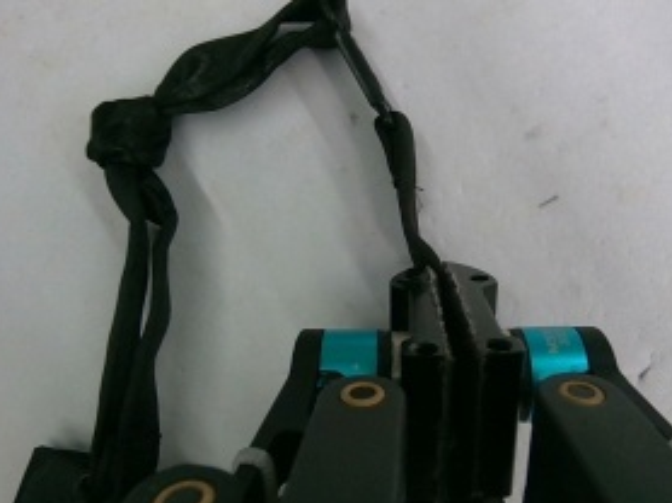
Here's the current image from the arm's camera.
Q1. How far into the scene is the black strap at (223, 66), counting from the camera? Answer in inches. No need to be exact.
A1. 4 inches

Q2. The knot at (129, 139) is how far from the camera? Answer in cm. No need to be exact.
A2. 11 centimetres

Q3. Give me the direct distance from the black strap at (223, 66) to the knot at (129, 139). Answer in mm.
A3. 25 millimetres

